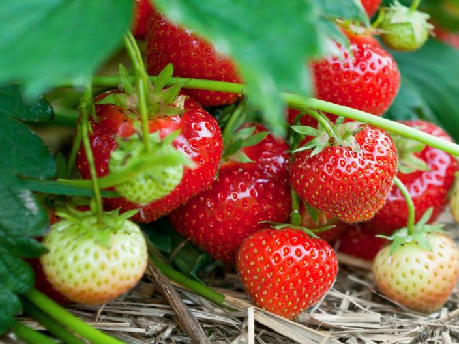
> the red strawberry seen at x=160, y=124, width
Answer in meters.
0.04 meters
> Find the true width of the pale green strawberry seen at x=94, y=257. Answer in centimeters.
3 centimeters
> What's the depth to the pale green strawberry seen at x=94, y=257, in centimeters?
29 centimeters
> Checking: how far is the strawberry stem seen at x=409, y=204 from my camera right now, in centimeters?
33 centimeters
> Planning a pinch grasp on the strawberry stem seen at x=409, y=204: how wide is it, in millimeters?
2 millimeters
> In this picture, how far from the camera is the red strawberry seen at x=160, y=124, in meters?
0.29 meters
